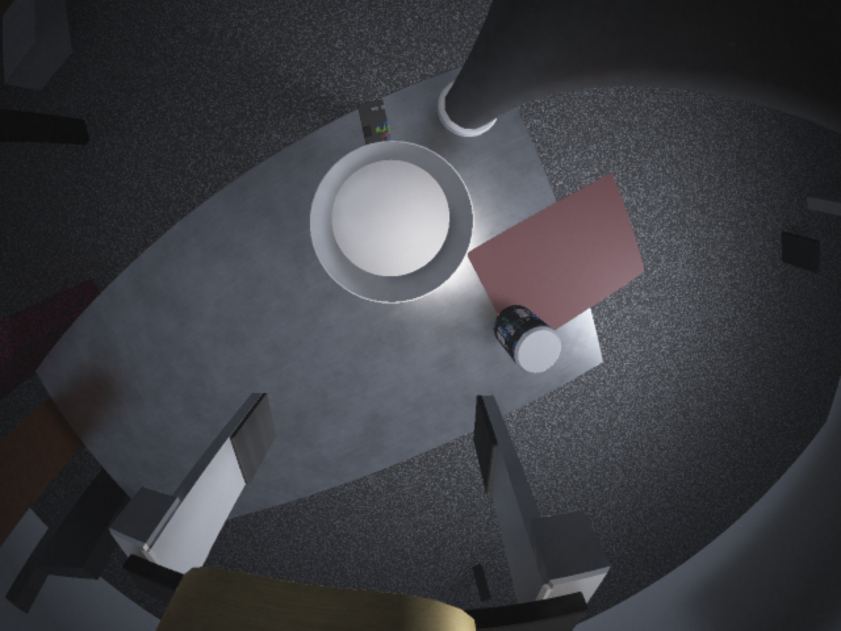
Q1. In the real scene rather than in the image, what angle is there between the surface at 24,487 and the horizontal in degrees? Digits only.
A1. 90

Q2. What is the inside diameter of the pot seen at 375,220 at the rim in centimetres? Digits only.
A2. 19.4

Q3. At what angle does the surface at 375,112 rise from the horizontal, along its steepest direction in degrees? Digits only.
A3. 0

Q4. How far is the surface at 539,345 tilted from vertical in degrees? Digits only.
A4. 90

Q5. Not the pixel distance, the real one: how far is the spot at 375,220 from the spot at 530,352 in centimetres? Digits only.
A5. 29.4

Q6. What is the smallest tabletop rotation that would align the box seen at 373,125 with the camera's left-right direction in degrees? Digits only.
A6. 78

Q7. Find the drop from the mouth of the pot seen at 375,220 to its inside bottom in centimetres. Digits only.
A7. 10.5

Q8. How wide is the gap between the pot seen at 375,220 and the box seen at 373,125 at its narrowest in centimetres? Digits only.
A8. 1.5

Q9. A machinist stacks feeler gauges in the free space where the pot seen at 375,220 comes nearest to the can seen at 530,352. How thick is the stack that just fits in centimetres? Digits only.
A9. 13.3

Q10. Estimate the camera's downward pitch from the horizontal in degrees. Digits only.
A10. 70

